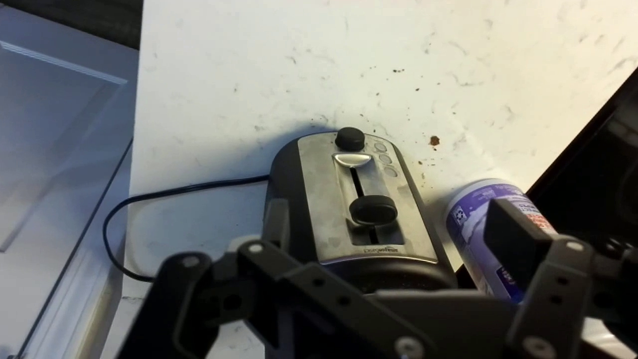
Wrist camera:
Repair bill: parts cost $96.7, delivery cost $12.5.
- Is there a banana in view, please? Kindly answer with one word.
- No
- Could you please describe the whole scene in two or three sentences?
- A black and silver toaster with a dark cord sits on a white, grey-flecked countertop scattered with a few crumbs. A purple and white container stands to its right, and a white panelled surface is visible on the left. Dark gripper parts cover much of the bottom of the view.
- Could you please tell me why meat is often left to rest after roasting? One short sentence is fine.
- Resting helps the meat keep its juices when it is cut.
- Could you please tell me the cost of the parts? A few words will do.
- $96.7
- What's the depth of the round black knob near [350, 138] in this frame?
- 13.7 in.
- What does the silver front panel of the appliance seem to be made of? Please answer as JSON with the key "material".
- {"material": "metal"}
